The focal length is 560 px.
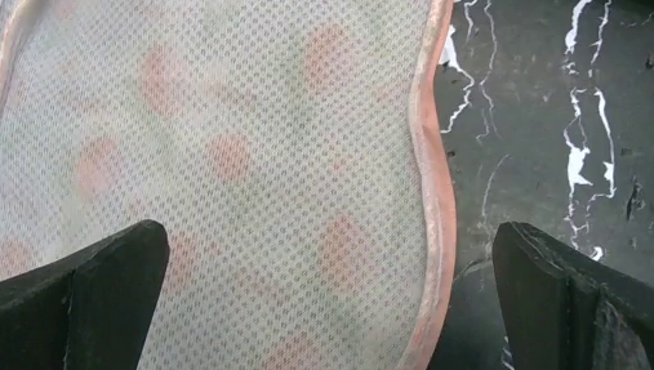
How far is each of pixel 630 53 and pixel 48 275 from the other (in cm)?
21.7

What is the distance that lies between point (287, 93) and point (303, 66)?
0.013 metres

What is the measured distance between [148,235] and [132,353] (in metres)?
0.027

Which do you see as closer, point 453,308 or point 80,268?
point 80,268

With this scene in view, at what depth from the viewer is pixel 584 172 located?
21.0 centimetres

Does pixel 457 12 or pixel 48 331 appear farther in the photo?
pixel 457 12

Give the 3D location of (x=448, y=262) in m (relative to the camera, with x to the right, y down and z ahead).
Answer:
(0.045, 0.028, 0.205)

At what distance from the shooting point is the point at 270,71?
0.222 metres

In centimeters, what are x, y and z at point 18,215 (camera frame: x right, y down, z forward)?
(-12.6, 1.3, 23.6)

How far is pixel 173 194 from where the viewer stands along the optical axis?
218mm

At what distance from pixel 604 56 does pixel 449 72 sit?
0.062 m

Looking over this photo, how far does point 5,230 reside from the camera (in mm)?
236

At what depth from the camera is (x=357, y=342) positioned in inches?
8.03

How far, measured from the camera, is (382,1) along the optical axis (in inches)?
8.86

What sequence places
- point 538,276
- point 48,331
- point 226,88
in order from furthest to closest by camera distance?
point 226,88 → point 538,276 → point 48,331

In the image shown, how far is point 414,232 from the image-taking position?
0.687ft

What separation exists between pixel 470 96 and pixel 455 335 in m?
0.093

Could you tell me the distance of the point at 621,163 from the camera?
208 mm

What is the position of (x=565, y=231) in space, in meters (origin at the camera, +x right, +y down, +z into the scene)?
(0.090, 0.018, 0.207)

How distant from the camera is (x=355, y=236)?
0.210 m

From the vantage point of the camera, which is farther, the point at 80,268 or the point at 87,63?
the point at 87,63

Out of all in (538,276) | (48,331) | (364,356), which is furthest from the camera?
(364,356)

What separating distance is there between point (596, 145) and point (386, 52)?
3.54 inches
